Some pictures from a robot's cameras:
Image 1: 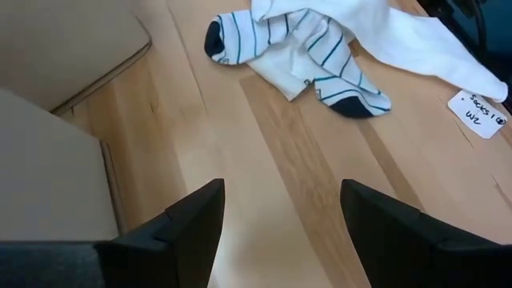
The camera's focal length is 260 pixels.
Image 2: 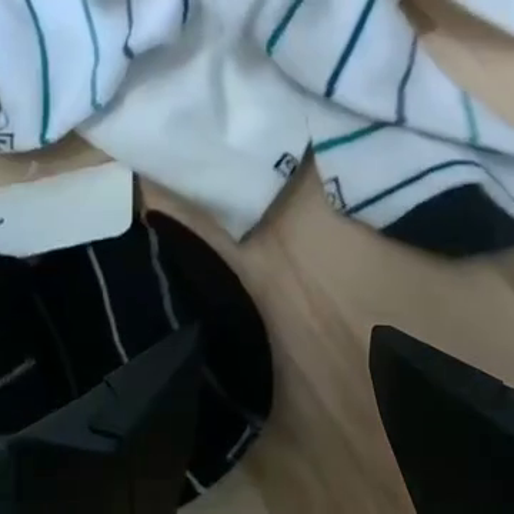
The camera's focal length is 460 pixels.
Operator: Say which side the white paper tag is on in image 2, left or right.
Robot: left
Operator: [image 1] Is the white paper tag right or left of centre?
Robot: right
